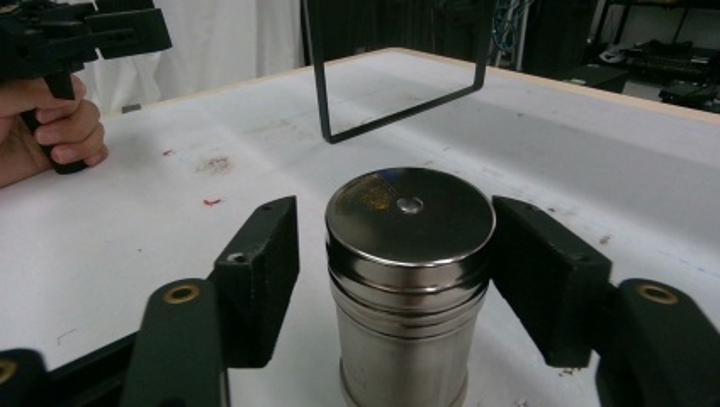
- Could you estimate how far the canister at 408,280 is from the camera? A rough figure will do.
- about 71 millimeters
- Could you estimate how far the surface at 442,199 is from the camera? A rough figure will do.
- about 88 millimeters
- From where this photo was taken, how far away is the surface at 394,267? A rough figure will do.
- about 70 millimeters
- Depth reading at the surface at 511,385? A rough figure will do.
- about 132 millimeters
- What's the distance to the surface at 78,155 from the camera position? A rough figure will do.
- about 271 millimeters
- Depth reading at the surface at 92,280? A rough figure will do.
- about 185 millimeters
